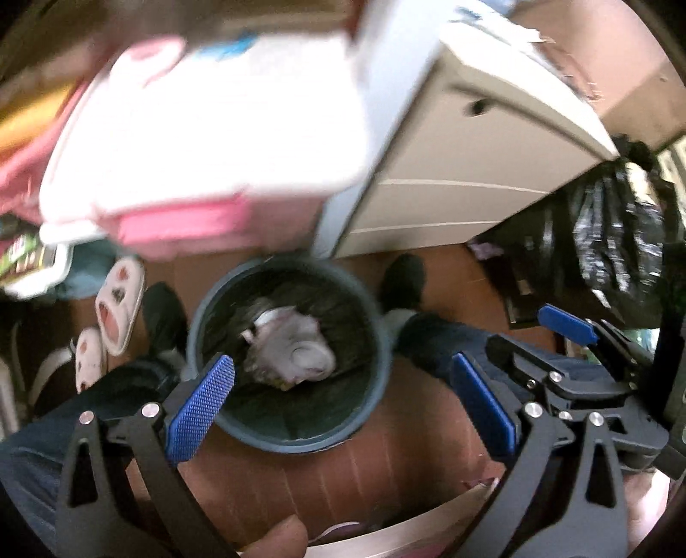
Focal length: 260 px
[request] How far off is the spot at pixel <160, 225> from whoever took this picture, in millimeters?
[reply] 153 mm
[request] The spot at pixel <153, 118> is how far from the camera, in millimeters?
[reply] 121 mm
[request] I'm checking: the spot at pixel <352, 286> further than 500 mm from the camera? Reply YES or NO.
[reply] NO
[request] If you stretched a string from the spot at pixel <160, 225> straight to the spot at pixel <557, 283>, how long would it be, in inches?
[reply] 26.7 in
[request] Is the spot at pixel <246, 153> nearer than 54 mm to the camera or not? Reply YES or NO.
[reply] NO
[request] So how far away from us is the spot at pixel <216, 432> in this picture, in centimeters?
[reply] 52.0 cm
